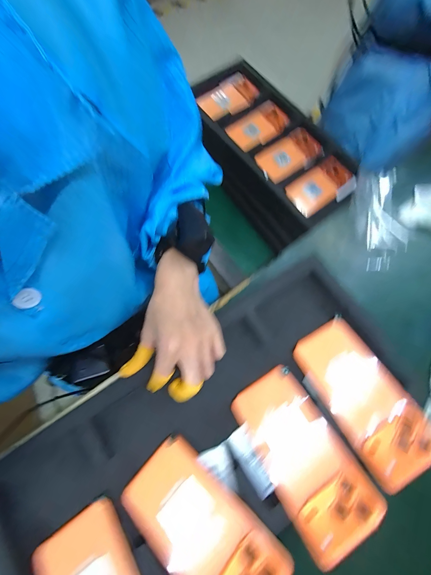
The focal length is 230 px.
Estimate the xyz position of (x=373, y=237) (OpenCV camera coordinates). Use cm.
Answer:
(25.5, -8.1, 37.3)

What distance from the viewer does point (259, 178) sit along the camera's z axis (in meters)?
0.530

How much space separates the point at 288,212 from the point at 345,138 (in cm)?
35.4

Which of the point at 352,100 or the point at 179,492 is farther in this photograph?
the point at 352,100

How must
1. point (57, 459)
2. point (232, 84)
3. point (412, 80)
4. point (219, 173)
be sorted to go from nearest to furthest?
point (57, 459) < point (219, 173) < point (412, 80) < point (232, 84)

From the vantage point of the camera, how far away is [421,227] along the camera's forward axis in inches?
14.50

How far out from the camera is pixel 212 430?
27.9 cm

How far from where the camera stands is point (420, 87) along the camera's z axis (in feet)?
1.607

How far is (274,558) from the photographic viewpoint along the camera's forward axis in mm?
214

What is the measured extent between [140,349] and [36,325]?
0.103 meters

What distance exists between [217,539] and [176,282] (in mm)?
261

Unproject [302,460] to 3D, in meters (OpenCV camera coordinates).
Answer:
(0.093, 0.185, 0.247)

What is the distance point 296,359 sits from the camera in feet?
0.962

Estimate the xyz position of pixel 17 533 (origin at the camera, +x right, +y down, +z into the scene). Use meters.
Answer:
(-0.204, 0.254, 0.238)

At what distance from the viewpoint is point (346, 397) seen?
26.9 cm

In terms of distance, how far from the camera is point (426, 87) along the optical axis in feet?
1.613

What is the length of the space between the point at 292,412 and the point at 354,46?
796 mm

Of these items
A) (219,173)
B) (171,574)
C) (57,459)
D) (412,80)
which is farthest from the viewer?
(412,80)

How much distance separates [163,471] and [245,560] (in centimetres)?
10.8

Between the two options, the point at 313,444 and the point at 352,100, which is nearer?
the point at 313,444

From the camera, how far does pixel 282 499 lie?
23.9cm

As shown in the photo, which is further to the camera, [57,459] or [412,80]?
[412,80]

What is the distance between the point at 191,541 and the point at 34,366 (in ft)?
0.847
